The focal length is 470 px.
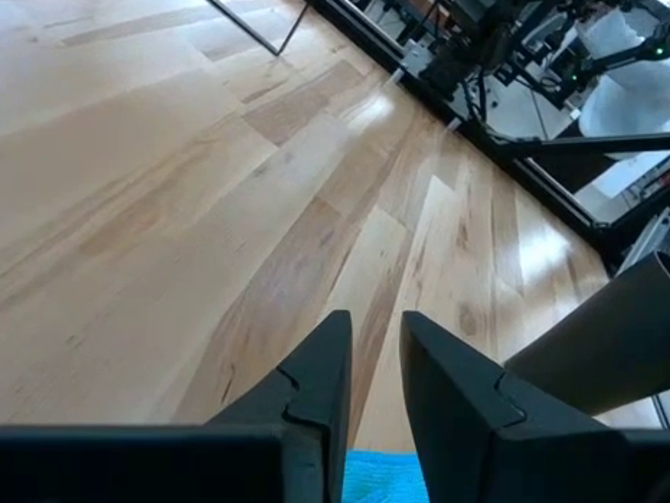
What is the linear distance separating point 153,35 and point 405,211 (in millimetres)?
256

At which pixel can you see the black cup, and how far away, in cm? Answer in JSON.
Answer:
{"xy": [626, 343], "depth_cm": 28.0}

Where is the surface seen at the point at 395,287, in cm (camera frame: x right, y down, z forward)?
(4.4, 2.6, 34.0)

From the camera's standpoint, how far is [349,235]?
0.350m

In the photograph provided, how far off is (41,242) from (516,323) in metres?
0.367

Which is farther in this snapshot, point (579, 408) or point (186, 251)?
point (579, 408)

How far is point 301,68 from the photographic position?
50.8cm

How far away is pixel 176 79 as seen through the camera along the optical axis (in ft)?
1.146

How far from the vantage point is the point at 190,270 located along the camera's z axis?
0.796ft

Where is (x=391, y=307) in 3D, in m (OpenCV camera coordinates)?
(0.039, 0.039, 0.322)

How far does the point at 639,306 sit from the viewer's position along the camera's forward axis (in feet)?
0.907

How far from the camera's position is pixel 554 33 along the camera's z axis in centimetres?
59.1

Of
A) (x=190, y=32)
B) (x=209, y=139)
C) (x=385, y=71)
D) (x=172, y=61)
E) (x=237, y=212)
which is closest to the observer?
(x=237, y=212)

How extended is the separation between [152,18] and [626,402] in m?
0.458

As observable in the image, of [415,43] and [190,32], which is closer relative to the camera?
[190,32]

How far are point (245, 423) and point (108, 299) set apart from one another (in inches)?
6.77

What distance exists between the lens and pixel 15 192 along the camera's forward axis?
213mm

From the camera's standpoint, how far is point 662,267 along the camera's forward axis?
273mm
